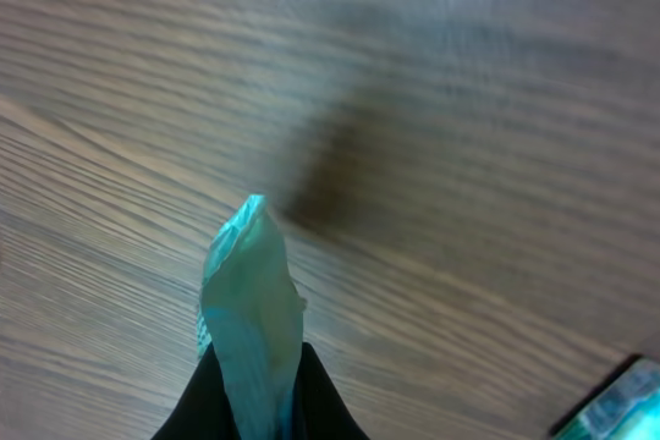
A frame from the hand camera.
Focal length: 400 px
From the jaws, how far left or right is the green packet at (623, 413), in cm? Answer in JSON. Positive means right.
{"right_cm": 18.3}
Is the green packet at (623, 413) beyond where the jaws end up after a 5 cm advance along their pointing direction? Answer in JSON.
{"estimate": true}
